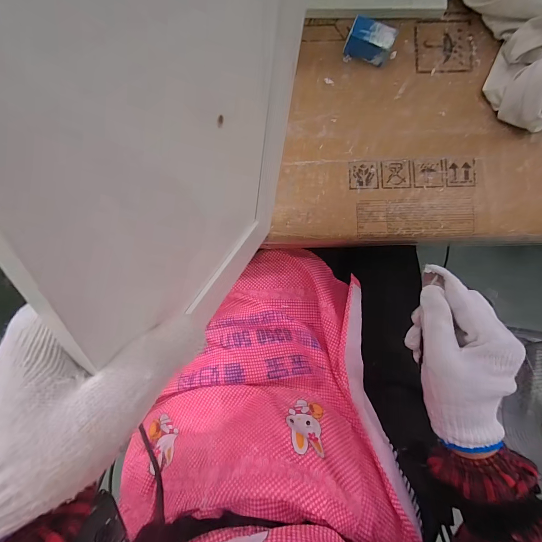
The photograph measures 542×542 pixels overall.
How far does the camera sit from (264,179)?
9.46 inches

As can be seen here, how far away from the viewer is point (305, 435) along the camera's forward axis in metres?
0.291

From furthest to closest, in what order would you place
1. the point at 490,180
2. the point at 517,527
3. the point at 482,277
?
the point at 482,277 > the point at 490,180 > the point at 517,527

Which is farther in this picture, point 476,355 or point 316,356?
point 316,356

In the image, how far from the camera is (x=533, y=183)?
33.0 centimetres

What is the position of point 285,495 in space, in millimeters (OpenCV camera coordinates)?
(12, 182, 237)

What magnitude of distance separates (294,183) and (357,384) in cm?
23.0

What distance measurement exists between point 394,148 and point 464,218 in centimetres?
10.9

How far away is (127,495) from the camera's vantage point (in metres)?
0.315

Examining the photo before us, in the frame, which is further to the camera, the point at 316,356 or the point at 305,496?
the point at 316,356

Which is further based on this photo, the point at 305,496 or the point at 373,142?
the point at 373,142

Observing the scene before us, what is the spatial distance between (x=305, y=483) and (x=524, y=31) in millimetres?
486

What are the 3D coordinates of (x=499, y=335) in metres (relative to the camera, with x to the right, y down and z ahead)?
(0.180, 0.051, 0.233)

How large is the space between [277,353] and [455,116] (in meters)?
0.338

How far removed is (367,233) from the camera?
0.326 metres

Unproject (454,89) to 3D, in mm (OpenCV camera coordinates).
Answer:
(204, -201, 328)

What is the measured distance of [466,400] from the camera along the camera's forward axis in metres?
0.230

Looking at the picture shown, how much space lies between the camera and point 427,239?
32.7 cm

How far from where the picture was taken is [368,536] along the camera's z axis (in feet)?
0.843

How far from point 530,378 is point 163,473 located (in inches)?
48.64

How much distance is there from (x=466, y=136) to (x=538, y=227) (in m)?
0.129

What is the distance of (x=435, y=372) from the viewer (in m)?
0.242

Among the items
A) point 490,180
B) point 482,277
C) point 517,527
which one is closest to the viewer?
point 517,527
